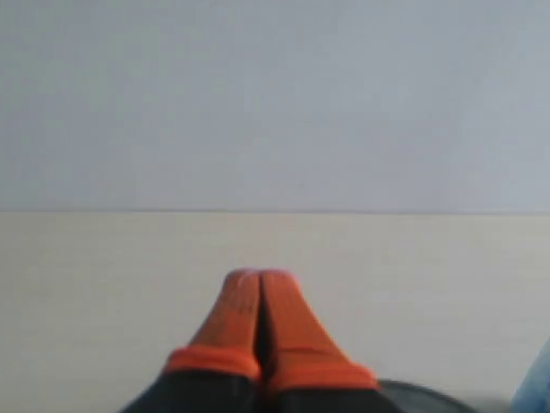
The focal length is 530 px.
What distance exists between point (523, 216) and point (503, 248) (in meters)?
0.103

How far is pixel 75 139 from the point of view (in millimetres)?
607

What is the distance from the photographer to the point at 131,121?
0.604 metres

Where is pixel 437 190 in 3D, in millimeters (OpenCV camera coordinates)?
(229, -23, 755)

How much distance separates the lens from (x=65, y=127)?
595 mm

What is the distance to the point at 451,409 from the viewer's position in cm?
49.7

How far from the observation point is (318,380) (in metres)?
0.078

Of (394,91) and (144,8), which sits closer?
(144,8)

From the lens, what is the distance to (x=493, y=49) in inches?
24.74

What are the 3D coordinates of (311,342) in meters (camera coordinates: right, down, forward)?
(0.006, 0.022, 0.089)

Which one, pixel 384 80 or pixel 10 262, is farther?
pixel 384 80

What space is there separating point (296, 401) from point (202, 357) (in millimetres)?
17

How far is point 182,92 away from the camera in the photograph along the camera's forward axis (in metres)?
0.592

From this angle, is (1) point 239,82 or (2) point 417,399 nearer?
(2) point 417,399

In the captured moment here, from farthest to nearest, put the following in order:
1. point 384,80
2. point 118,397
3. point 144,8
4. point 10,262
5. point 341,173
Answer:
1. point 341,173
2. point 384,80
3. point 10,262
4. point 144,8
5. point 118,397

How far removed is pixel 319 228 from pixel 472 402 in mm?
277

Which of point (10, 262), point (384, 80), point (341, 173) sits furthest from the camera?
point (341, 173)

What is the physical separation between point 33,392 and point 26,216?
0.830ft

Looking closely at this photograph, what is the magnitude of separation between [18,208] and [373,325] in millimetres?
450

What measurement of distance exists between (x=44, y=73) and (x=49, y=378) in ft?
1.008

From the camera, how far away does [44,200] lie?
0.653 meters

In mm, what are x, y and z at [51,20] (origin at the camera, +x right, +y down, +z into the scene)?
(-226, -188, 520)

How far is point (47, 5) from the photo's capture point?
0.510 metres
